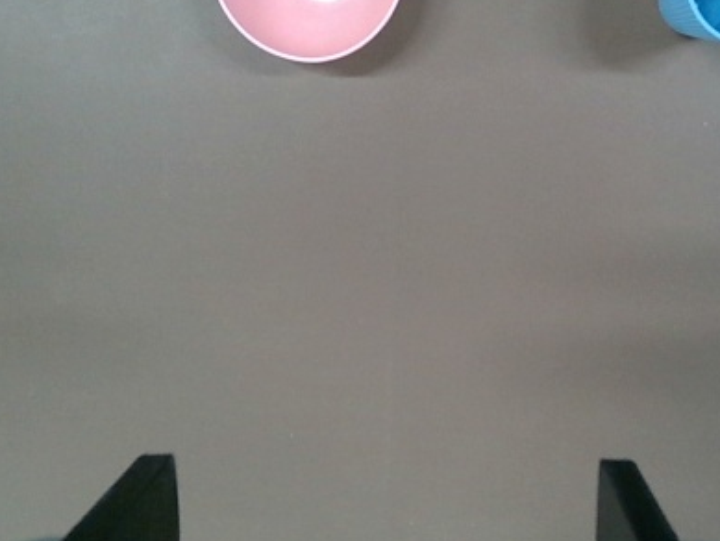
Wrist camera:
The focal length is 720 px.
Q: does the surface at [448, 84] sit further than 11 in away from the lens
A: yes
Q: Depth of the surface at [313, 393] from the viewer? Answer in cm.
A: It's roughly 61.5 cm from the lens.
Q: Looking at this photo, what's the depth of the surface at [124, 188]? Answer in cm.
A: Around 59.2 cm.
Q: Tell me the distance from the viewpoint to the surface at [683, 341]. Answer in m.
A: I'd say 0.567 m.
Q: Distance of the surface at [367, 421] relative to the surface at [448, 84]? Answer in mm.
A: Best guess: 286 mm.
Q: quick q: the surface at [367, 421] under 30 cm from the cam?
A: no
